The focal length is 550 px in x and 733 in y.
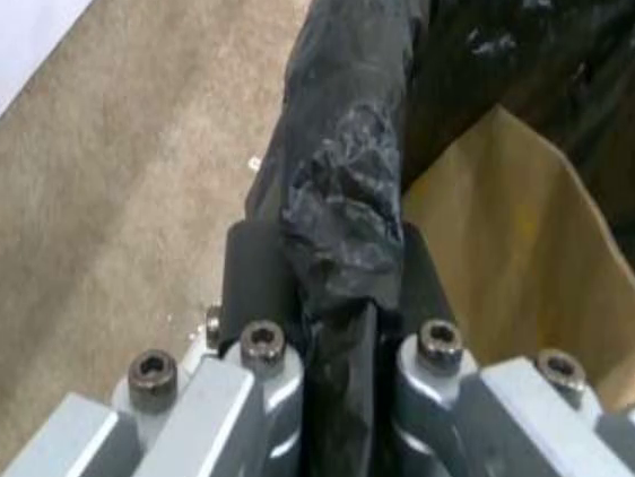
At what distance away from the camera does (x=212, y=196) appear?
1.889 feet

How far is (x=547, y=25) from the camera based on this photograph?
173 mm

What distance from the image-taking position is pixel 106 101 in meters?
0.55

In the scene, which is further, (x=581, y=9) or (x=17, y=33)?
(x=17, y=33)

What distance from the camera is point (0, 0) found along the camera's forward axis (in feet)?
1.29

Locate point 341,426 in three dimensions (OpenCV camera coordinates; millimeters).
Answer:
(4, 24, 96)

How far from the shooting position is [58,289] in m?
0.48

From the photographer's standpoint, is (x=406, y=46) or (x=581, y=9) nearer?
(x=406, y=46)

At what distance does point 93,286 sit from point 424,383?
458mm

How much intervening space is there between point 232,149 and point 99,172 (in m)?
0.15

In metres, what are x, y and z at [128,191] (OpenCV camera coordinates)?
(-0.190, -0.035, 0.533)

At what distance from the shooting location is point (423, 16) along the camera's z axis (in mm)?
142

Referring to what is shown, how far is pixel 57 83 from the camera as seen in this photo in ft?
1.73

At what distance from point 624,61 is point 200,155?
46.1 cm

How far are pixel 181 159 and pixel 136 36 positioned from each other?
4.75 inches

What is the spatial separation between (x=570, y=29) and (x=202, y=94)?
0.48 m

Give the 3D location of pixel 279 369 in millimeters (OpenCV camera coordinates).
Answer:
(-7, 17, 95)

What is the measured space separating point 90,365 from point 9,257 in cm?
10.3

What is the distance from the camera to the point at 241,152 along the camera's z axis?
609mm

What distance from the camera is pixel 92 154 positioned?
52.5 centimetres

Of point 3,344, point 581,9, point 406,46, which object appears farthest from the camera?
point 3,344

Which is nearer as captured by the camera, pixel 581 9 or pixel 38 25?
pixel 581 9

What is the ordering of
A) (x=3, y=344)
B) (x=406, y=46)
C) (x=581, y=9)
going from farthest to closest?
(x=3, y=344)
(x=581, y=9)
(x=406, y=46)
